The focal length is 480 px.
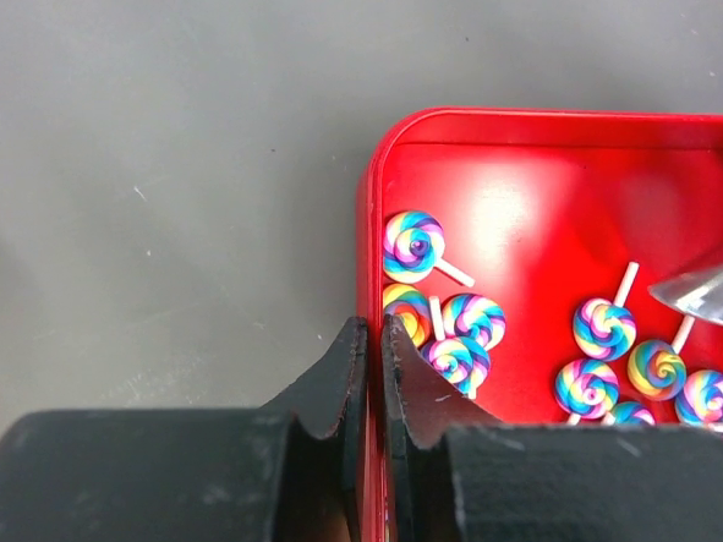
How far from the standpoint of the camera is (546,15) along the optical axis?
0.191 metres

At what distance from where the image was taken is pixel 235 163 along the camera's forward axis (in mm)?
186

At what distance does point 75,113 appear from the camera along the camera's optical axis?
0.180 meters

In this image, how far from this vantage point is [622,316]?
0.193 metres

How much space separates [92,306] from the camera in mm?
185

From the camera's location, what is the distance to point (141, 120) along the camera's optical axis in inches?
7.16

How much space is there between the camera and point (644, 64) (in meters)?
0.195

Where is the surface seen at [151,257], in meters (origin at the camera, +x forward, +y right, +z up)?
(0.185, -0.081, 0.005)

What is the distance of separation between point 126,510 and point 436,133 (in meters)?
0.163

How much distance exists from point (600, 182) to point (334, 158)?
0.359 ft

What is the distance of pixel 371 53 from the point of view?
0.187 meters

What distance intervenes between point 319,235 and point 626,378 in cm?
14.2

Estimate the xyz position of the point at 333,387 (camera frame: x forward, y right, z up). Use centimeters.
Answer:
(9.0, -0.5, -2.2)

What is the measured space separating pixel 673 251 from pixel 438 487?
0.213 metres

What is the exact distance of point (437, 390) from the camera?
88mm

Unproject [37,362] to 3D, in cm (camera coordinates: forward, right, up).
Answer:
(18.4, -12.4, -3.5)

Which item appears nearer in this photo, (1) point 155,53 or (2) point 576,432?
(2) point 576,432

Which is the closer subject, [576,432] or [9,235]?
[576,432]

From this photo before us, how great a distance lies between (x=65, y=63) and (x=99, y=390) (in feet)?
0.410

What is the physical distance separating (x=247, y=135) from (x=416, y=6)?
8.4cm
